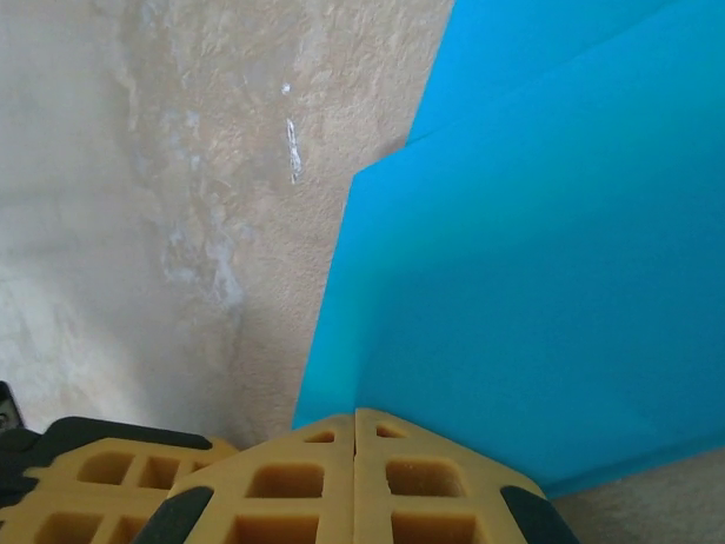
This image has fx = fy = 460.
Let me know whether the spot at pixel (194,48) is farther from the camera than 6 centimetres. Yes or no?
yes
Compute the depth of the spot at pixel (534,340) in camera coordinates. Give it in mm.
66 millimetres
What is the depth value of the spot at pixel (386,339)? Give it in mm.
84 millimetres
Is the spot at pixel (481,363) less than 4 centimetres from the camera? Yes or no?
no
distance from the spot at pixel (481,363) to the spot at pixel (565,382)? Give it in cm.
1.2 centimetres
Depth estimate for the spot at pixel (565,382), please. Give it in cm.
6.4 centimetres
